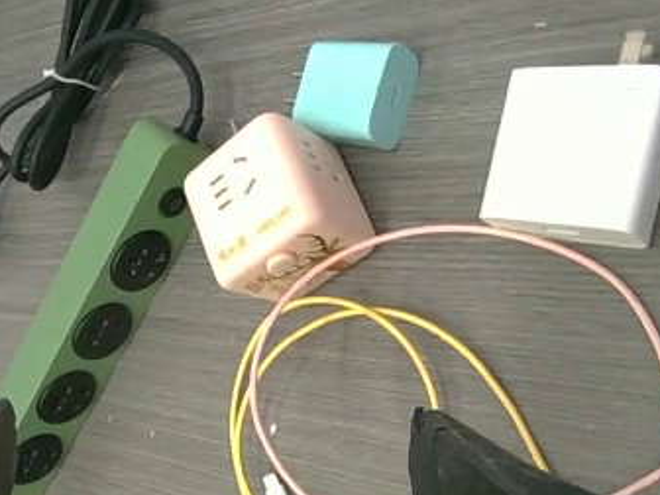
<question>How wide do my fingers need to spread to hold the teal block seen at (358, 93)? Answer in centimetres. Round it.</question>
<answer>5cm</answer>
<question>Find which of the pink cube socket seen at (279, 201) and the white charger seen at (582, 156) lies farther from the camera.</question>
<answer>the pink cube socket</answer>
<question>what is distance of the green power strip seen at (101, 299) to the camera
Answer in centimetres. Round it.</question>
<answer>40cm</answer>
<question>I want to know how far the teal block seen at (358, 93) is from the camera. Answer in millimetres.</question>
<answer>322mm</answer>
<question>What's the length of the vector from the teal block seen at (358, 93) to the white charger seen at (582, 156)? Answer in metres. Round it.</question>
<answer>0.10m</answer>
